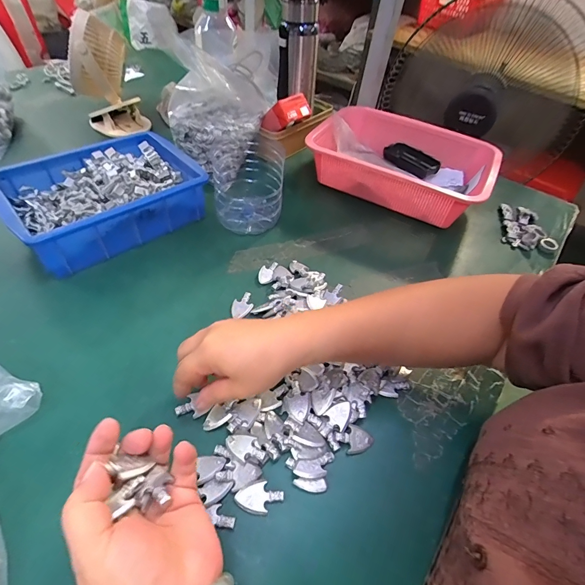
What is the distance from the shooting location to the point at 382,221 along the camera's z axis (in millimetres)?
578

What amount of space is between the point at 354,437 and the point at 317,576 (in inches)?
4.29

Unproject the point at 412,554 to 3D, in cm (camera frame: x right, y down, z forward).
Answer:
(9.7, 21.1, 27.5)

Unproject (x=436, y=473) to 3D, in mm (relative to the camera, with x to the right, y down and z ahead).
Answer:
(133, 168, 317)

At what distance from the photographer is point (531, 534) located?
0.196m

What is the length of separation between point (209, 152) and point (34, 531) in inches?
20.51

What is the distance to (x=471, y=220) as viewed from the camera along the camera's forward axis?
1.957ft

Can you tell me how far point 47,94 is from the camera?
2.529ft

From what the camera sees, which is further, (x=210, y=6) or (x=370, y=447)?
(x=210, y=6)

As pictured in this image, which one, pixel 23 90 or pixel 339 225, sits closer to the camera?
pixel 339 225

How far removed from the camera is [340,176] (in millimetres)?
580

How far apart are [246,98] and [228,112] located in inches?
1.72

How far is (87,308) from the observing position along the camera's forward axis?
0.401 meters

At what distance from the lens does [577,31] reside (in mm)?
665

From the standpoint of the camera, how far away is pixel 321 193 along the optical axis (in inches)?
24.63

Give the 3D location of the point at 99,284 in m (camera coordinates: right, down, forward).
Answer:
(-0.244, -0.010, 0.433)

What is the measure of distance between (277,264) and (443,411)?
27.0cm

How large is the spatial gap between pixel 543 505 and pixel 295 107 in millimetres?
632

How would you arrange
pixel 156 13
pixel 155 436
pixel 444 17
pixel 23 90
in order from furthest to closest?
pixel 156 13 → pixel 444 17 → pixel 23 90 → pixel 155 436

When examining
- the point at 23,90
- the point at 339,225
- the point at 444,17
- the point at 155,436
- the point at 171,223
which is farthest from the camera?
the point at 444,17

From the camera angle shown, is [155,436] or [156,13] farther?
[156,13]

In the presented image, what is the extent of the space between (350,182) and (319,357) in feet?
1.273

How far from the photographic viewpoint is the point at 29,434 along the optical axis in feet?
1.018
